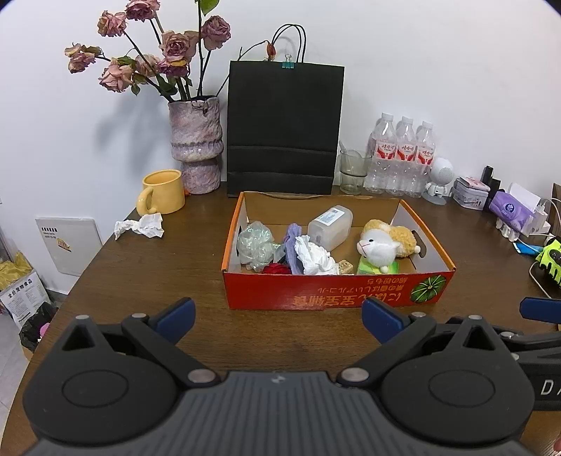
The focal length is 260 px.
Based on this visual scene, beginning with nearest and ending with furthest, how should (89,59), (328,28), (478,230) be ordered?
(89,59) < (328,28) < (478,230)

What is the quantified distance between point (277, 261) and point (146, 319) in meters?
0.285

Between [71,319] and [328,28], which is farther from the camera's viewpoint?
[328,28]

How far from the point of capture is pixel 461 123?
600 millimetres

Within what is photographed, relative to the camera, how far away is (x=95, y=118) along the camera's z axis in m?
0.613

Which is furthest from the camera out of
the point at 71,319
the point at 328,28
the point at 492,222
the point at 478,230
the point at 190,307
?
the point at 492,222

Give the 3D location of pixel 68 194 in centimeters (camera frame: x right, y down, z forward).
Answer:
(-80.8, -15.6, 75.4)

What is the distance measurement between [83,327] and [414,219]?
0.502m

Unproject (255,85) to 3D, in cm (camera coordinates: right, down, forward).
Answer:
(-5.2, -32.5, 50.2)

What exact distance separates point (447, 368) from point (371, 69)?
2.314 feet

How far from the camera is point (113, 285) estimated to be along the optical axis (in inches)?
14.32

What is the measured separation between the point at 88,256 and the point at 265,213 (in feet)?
2.943

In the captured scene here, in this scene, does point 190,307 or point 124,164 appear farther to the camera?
point 124,164

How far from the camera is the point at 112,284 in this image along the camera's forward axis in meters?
0.365

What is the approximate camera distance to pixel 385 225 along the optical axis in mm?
427

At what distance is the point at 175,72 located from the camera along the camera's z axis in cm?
40.6

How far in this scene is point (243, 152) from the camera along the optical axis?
576 millimetres

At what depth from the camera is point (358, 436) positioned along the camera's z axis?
0.125ft

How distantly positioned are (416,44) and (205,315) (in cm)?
79.3

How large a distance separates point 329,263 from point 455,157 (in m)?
0.625

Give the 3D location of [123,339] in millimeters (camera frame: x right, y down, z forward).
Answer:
(-58, 39, 79)

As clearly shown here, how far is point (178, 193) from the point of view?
1.823ft

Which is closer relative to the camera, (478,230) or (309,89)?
(309,89)
